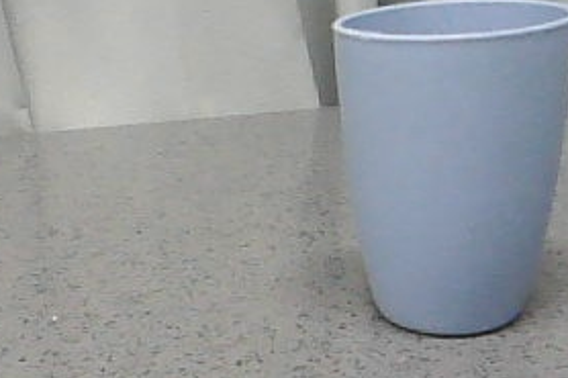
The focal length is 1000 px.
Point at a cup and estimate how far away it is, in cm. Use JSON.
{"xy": [456, 86], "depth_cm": 30.1}
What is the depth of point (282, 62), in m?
0.673
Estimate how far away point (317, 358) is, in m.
0.343
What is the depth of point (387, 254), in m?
0.344
